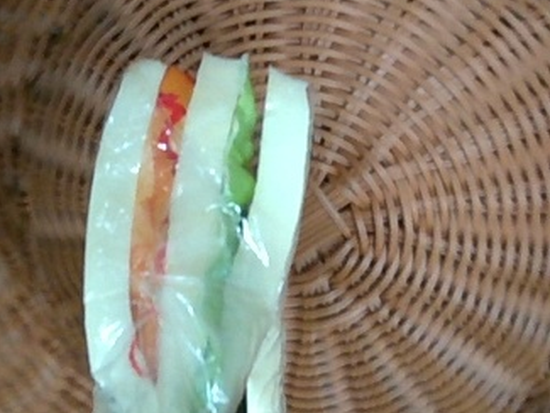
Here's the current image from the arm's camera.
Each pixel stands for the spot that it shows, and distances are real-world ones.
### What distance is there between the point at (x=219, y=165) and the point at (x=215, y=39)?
The segment joining the point at (x=219, y=165) and the point at (x=215, y=39) has a length of 8.8 centimeters.

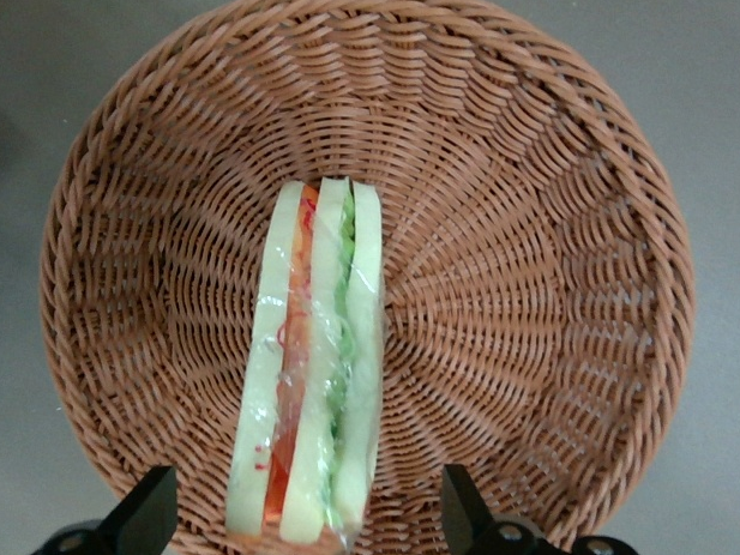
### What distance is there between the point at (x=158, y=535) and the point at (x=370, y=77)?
The segment joining the point at (x=158, y=535) and the point at (x=370, y=77) has a length of 19.9 centimeters.

